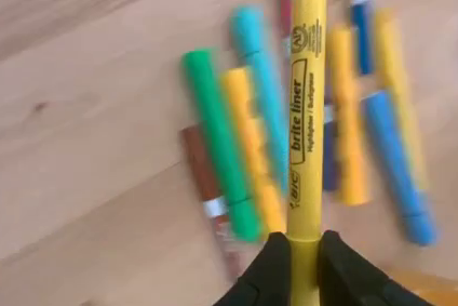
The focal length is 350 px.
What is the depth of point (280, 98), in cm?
22.2
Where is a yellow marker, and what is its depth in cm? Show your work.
Pixel: (353, 189)
Edge pixels: (340, 26), (355, 205)
Size in pixels = sqrt((355 - 340)^2 + (205 - 26)^2) = 180 px
True size ≈ 11.7 cm
Distance = focal length * true size / size in pixels = 350 * 11.7 / 180 = 22.7 cm
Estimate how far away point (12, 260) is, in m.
0.20
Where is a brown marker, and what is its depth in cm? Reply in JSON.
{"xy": [192, 138], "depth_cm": 21.5}
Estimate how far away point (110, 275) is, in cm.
21.6
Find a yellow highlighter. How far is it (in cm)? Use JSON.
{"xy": [391, 72], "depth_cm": 24.1}
